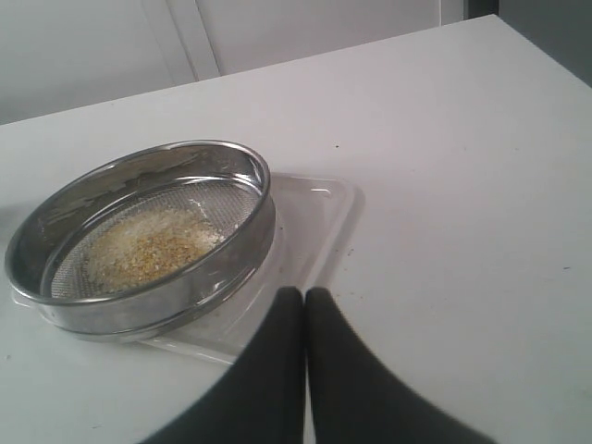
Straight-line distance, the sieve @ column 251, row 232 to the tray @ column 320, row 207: 3.6 in.
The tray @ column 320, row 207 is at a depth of 16.3 in.
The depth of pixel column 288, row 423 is 2.4 in.
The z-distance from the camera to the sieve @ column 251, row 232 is 13.5 in.
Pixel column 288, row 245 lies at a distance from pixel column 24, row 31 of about 29.2 in.
